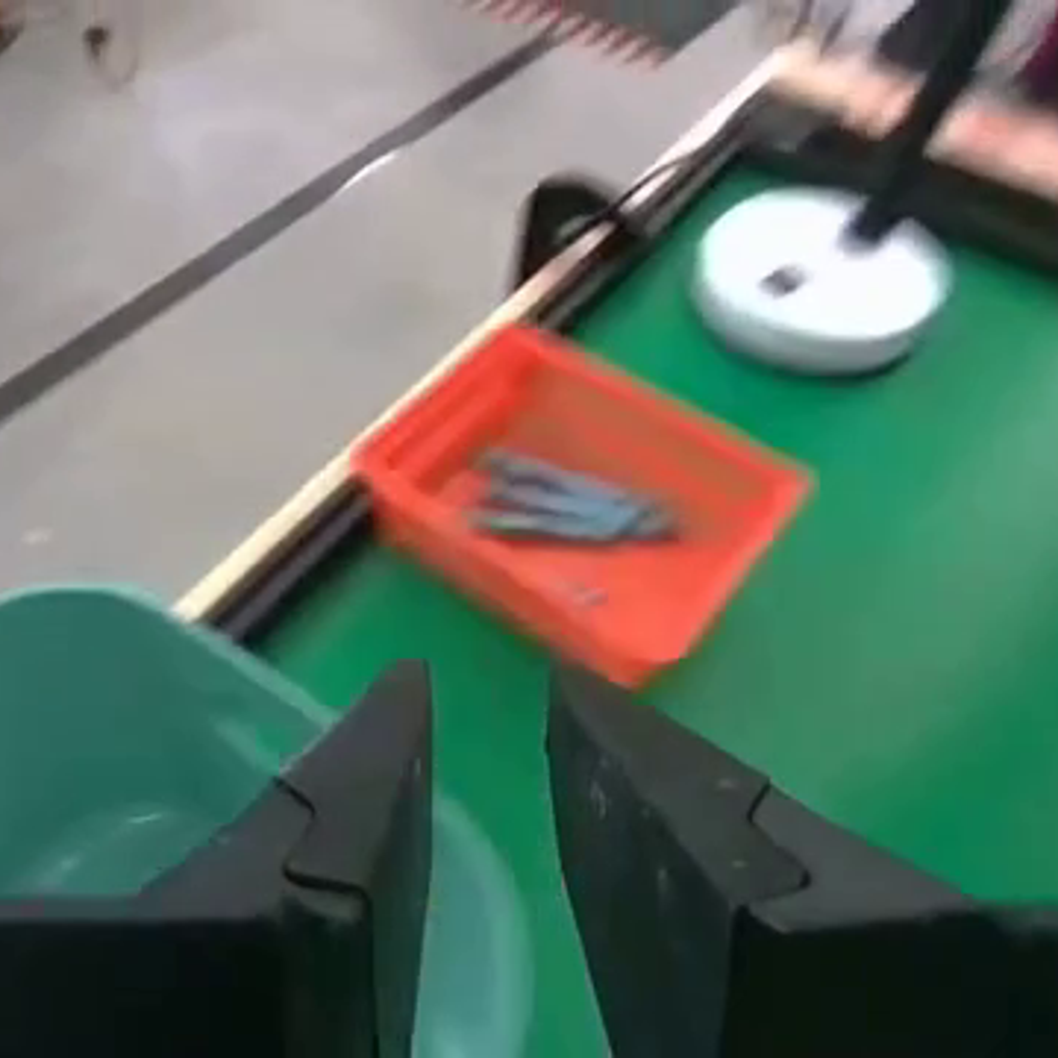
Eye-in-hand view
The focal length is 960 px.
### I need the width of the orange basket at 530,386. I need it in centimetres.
15.4

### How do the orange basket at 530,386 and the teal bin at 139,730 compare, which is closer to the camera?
teal bin

